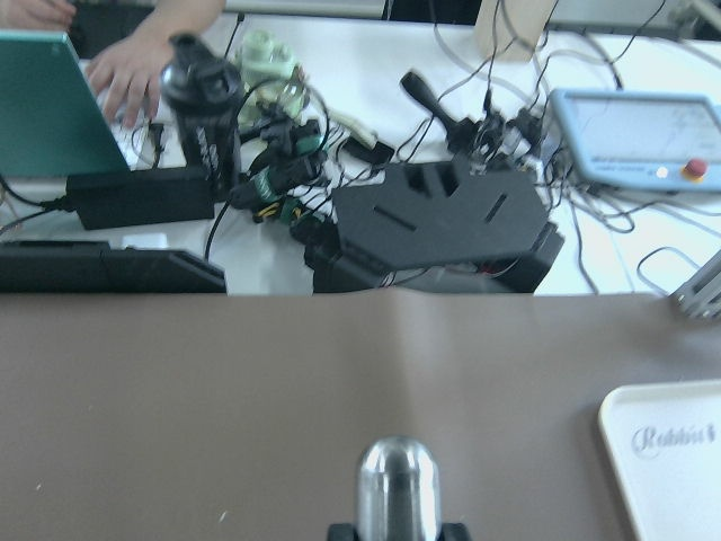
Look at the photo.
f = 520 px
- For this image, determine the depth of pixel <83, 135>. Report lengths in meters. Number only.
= 0.588
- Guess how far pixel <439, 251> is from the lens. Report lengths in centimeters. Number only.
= 55.2
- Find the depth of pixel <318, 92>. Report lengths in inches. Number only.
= 34.5
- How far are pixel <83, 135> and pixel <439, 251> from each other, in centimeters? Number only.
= 41.8
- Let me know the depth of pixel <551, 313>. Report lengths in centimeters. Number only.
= 54.6
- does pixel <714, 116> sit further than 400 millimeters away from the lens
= Yes
